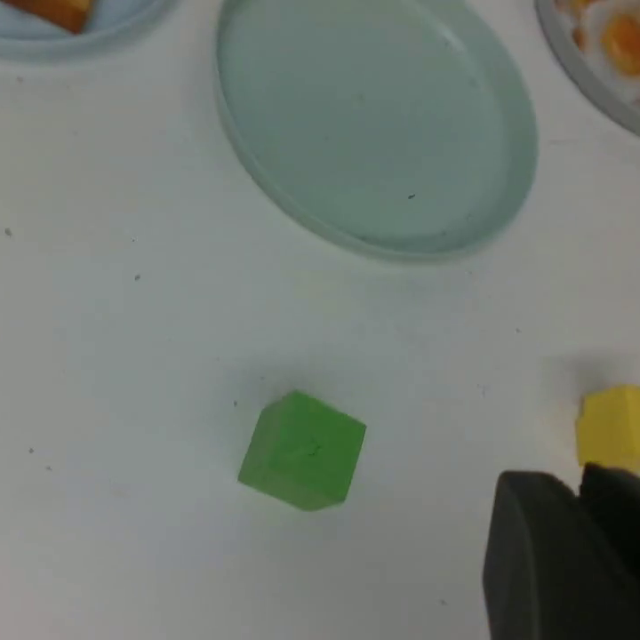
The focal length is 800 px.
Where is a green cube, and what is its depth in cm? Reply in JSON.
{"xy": [305, 450], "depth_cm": 31.7}
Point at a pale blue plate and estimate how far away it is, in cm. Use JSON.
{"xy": [376, 105], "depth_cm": 43.4}
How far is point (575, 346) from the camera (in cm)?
42.9
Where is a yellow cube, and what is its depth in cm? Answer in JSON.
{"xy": [628, 425], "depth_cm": 38.2}
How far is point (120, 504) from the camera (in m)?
0.31
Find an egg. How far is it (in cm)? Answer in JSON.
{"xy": [632, 54], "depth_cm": 51.4}
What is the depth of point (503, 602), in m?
0.11
